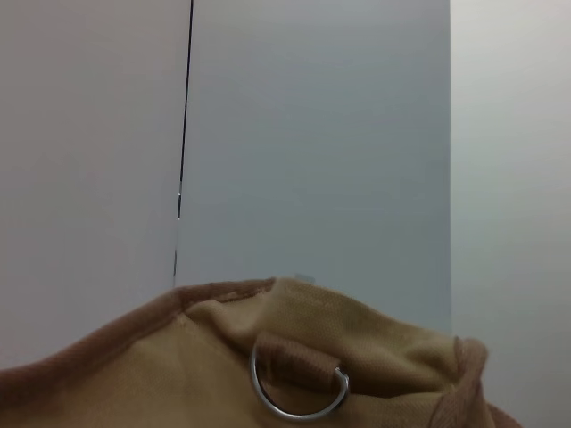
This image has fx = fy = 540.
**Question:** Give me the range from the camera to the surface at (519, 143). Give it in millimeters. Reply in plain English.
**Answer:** The distance between the lens and the surface at (519, 143) is 1061 mm.

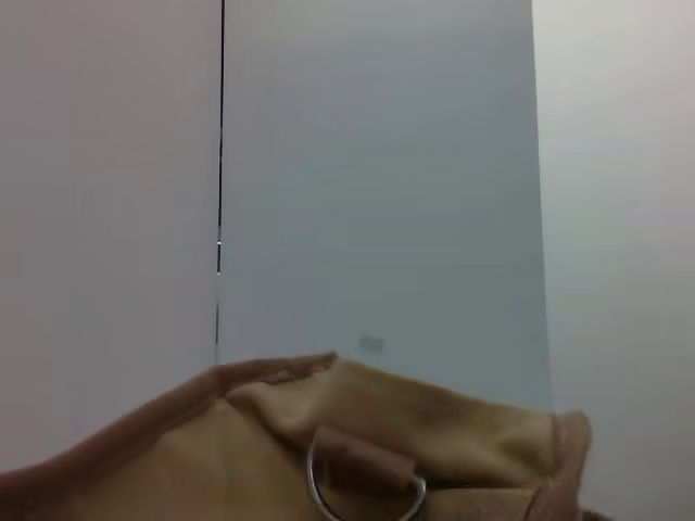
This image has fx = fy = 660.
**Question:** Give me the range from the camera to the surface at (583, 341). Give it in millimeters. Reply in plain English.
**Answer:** The distance between the lens and the surface at (583, 341) is 1031 mm.

